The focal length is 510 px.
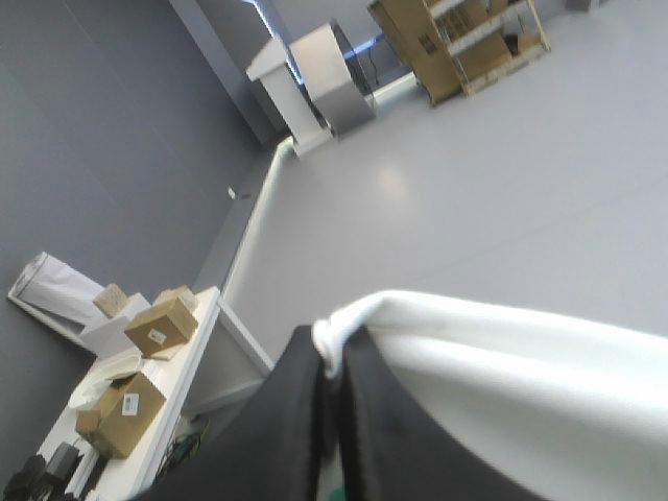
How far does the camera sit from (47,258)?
241.0 centimetres

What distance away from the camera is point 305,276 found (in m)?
3.186

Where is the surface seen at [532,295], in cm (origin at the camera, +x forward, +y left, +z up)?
(197.2, -77.0, -27.1)

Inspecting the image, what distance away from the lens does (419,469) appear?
0.065 metres

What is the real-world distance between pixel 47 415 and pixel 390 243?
1.856 meters

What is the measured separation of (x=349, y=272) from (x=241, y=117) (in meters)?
4.199

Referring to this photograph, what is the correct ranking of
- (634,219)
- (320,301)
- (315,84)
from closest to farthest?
(634,219) → (320,301) → (315,84)

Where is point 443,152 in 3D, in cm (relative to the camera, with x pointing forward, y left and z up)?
(370.3, -80.9, 51.7)

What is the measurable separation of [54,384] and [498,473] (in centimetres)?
268.4

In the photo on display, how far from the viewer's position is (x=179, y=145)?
4515 millimetres

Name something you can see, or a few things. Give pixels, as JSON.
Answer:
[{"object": "T-shirt", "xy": [502, 354]}]

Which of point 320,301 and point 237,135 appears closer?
point 320,301

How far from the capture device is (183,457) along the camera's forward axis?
242.3 centimetres

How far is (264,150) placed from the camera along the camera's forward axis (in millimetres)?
6687

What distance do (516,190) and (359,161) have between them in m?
2.046

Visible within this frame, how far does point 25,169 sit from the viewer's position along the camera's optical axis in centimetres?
272.9

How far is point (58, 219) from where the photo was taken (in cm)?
280.4

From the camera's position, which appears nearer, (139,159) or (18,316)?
(18,316)
